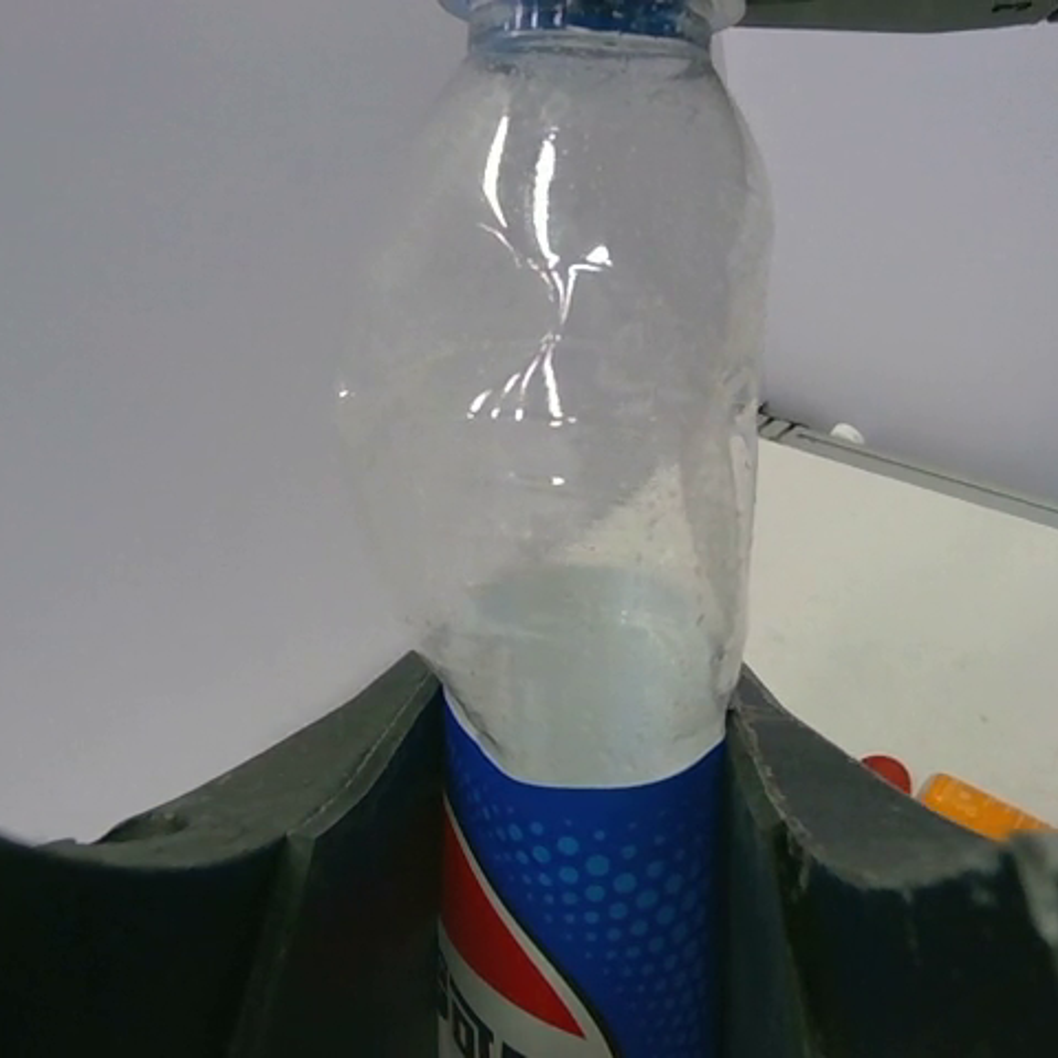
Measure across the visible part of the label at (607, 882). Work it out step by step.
True size ≈ 2.9 cm
Endpoints: (444, 879), (715, 884)
Size in the image = √((715 - 444)² + (884 - 879)²) = 271 px
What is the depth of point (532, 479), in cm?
8.5
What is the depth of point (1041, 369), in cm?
82.0
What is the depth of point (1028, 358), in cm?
82.4
